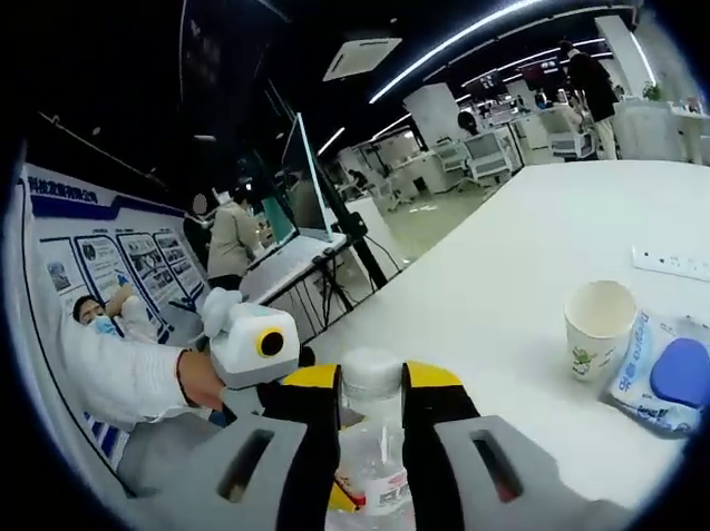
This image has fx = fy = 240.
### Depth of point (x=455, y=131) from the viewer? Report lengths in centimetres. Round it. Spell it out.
Four hundred thirty centimetres

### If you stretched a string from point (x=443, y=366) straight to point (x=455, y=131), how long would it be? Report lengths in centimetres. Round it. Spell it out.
Five hundred fifty-three centimetres

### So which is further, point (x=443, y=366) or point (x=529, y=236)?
Point (x=529, y=236)

